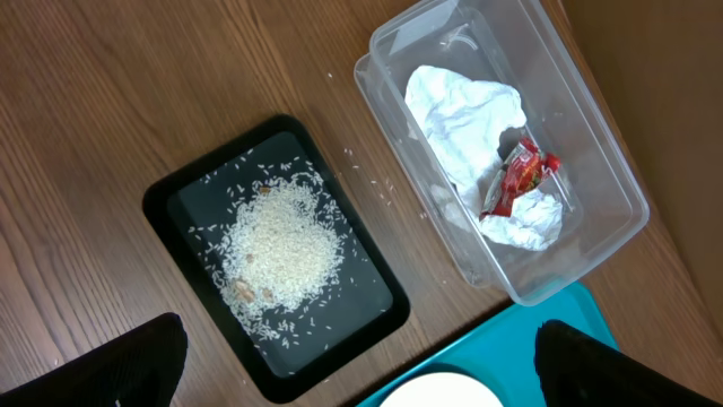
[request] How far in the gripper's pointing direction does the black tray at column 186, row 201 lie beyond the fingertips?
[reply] 29.7 cm
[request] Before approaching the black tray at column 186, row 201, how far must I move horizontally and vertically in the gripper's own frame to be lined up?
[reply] 19.8 cm to the left; 10.4 cm down
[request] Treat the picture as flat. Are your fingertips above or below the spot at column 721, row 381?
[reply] above
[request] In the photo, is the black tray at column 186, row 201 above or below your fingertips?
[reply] above
